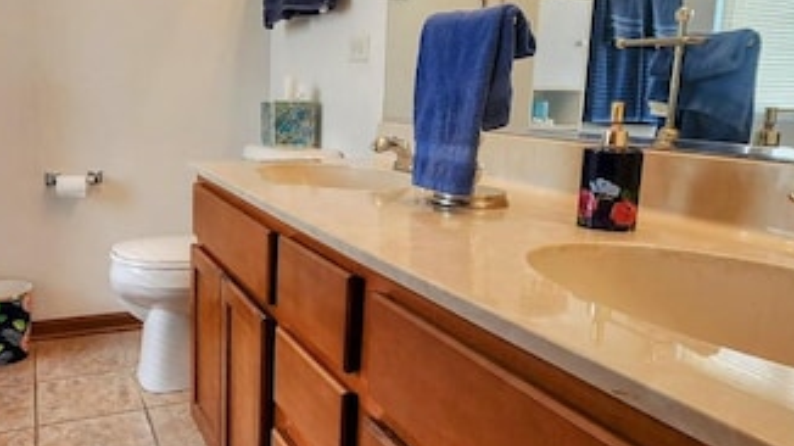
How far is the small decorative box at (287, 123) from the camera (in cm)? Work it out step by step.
Edge pixels: (260, 123), (321, 123)
Real size ~ 21.3 cm
Size in the image = 321 - 260 = 61 px
Focal length ~ 640 px
Depth = focal length * real size / size in the image = 640 * 21.3 / 61 = 223.5 cm
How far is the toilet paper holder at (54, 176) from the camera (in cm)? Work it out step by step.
Edge pixels: (43, 179), (103, 177)
Real size ~ 23.5 cm
Size in the image = sqrt((103 - 43)**2 + (179 - 177)**2) = 60 px
Depth = focal length * real size / size in the image = 640 * 23.5 / 60 = 250.7 cm
